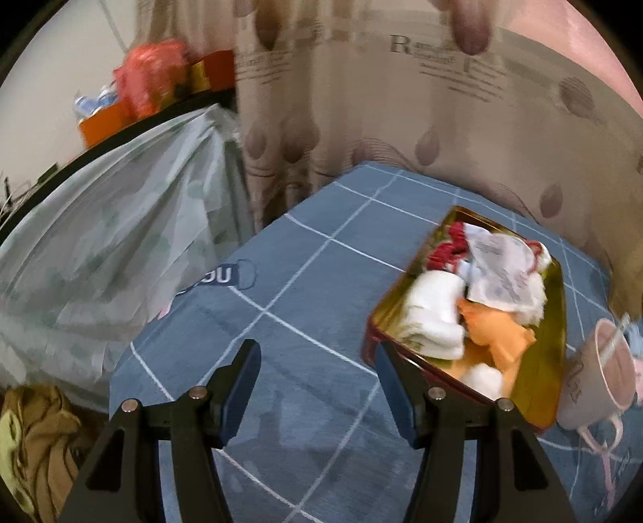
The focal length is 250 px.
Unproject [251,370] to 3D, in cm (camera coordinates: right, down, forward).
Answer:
(-2.8, 4.0, 9.8)

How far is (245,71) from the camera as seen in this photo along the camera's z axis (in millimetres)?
349

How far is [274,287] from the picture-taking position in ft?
0.834

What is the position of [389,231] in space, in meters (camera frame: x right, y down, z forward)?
(0.097, -0.061, 0.316)

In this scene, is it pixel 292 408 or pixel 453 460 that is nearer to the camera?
pixel 453 460

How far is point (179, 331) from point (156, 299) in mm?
464

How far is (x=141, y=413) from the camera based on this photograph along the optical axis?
0.057 meters

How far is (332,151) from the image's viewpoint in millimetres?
504

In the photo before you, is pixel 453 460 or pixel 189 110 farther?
pixel 189 110

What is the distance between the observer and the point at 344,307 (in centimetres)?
23.7

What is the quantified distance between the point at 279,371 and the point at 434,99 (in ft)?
1.601

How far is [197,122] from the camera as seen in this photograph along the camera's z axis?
494 mm

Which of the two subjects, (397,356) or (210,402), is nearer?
(210,402)

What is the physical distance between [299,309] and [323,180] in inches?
16.16

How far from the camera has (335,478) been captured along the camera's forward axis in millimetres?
130

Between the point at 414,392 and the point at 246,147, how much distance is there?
1.858 feet

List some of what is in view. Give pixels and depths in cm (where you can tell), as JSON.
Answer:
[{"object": "beige curtain", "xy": [461, 133], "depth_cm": 33.9}, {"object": "shallow gold tin", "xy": [556, 322]}, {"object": "blue checked cloth", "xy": [305, 306], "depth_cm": 23.9}]

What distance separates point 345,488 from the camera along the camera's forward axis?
12.4 centimetres
